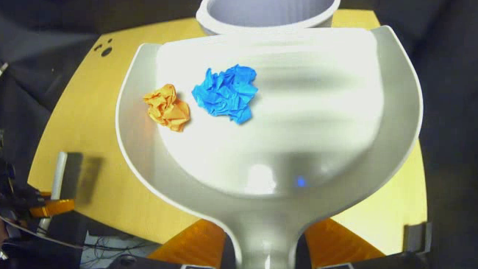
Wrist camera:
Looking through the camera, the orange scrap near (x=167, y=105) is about 6.6 in away.
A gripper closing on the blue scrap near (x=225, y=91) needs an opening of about 1.7 in.
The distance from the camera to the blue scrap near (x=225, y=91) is 6.7 in.
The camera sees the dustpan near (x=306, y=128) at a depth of 6.4 in.
